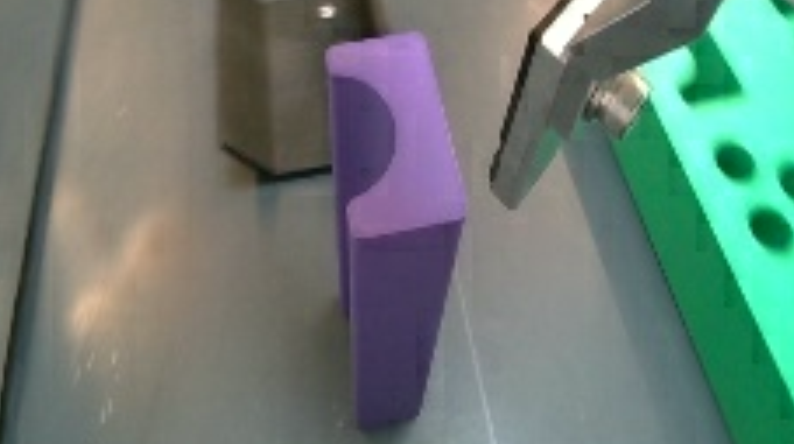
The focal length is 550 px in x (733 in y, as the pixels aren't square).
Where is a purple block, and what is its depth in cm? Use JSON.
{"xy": [400, 183], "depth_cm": 16.8}
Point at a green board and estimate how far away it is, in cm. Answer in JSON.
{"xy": [715, 159], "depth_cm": 30.2}
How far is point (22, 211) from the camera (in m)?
0.324
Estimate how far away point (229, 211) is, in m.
0.339
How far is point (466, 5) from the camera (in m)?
0.419
